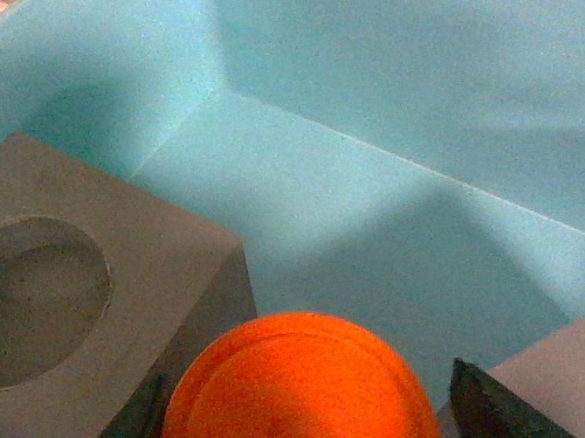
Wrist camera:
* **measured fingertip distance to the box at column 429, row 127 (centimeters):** 18.6
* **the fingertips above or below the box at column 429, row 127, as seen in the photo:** below
